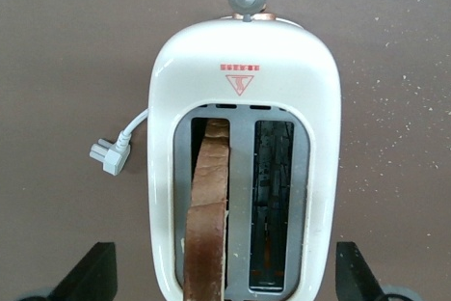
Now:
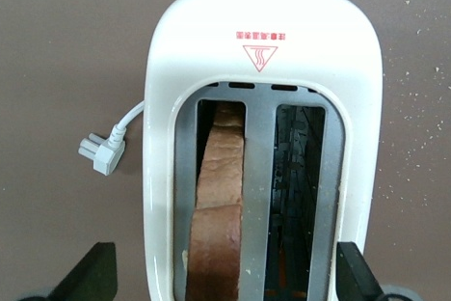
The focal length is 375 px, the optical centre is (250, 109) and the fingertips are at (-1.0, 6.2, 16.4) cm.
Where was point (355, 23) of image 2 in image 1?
[315, 55]
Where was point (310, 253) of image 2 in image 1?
[286, 239]
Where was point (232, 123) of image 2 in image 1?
[220, 134]
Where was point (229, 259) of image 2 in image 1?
[214, 243]
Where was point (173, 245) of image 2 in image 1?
[175, 234]
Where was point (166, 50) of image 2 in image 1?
[165, 78]
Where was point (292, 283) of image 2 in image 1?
[275, 264]
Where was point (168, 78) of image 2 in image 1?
[167, 101]
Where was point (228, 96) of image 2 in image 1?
[216, 115]
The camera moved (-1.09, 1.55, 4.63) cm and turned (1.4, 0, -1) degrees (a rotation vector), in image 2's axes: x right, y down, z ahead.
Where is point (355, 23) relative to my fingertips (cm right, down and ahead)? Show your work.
Same point in image 1: (315, 55)
Lens distortion: small
With the camera's turn undone = (315, 55) rotated by (-1.4, 0, 1) degrees = (316, 65)
Shift in y = 65 - 23 = 42 px
Pixels from centre = 65 - 109 = -44 px
Depth = (focal length * move down - pixels from centre * move ahead) / shift = (375 * 1.55 - (-44) * 4.63) / 42 = (581.25 - (-203.72)) / 42 = 784.97 / 42 = 18.7 cm
Right of the camera = (x - centre x) * depth / focal length = (355 - 250) * 18.7 / 375 = 5.2 cm
Down from the camera = (y - centre y) * depth / focal length = (23 - 109) * 18.7 / 375 = -4.3 cm
Offset = (right, down, depth) - fingertips = (5.2, -4.3, 18.7) - (-1.0, 6.2, 16.4) = (6.2, -10.5, 2.3) cm
Would the fingertips close on that exact spot? no
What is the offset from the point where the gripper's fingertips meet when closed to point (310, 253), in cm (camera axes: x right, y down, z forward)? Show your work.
Same point in image 1: (286, 239)
Lens distortion: small
With the camera's turn undone = (286, 239) rotated by (-1.4, 0, 1) degrees = (284, 250)
Shift in x = 284 - 310 = -26 px
Pixels from centre = 284 - 250 = 34 px
Depth = (focal length * move right - pixels from centre * move ahead) / shift = (375 * (-1.09) - 34 * 4.63) / (-26) = (-408.75 - 157.42) / (-26) = -566.17 / (-26) = 21.8 cm
Right of the camera = (x - centre x) * depth / focal length = (310 - 250) * 21.8 / 375 = 3.5 cm
Down from the camera = (y - centre y) * depth / focal length = (253 - 109) * 21.8 / 375 = 8.4 cm
Offset = (right, down, depth) - fingertips = (3.5, 8.4, 21.8) - (-1.0, 6.2, 16.4) = (4.5, 2.2, 5.4) cm
Would the fingertips close on that exact spot? no
